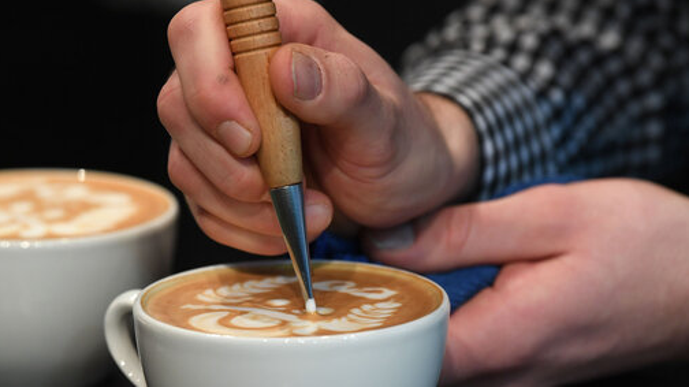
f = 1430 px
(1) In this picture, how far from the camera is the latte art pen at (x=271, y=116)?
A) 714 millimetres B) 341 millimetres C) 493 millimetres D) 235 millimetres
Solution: C) 493 millimetres
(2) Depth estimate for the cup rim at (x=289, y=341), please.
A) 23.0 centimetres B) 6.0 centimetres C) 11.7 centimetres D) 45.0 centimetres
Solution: D) 45.0 centimetres
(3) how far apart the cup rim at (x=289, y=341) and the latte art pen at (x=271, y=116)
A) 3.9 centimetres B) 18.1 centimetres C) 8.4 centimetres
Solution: C) 8.4 centimetres
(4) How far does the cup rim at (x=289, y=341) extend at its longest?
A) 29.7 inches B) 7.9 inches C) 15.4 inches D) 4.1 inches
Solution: D) 4.1 inches
